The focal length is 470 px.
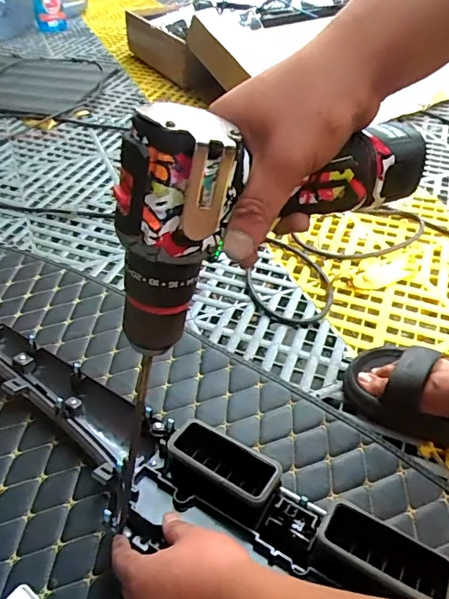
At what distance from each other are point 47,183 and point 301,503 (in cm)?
87.7

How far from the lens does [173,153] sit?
0.760ft

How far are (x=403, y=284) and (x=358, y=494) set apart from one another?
0.388 meters

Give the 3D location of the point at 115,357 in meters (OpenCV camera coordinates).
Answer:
(-0.156, 0.083, 0.666)

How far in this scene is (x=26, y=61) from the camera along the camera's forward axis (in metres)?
1.664

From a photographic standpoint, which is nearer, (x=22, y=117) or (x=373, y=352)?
(x=373, y=352)

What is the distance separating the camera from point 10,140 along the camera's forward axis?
121.6 centimetres

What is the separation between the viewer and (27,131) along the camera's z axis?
48.91 inches

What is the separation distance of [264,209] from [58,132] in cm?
114.9

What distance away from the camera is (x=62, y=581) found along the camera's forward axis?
0.461 m

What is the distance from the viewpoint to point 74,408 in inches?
22.64

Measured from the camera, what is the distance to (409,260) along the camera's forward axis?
834 millimetres

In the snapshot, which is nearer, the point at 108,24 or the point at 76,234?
the point at 76,234

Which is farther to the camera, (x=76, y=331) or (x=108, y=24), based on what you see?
(x=108, y=24)

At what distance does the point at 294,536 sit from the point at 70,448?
0.919ft

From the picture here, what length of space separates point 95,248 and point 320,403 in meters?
0.507

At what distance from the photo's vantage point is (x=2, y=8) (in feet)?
5.944

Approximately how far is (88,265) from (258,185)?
0.630 meters

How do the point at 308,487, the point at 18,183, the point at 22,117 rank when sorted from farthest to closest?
1. the point at 22,117
2. the point at 18,183
3. the point at 308,487

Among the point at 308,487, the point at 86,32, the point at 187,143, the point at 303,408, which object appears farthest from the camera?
the point at 86,32

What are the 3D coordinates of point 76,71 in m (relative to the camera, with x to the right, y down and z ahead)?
(-0.484, -0.747, 1.533)

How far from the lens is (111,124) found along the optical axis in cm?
126.9

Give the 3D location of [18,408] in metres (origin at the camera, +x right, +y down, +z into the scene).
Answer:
(-0.267, 0.142, 0.606)
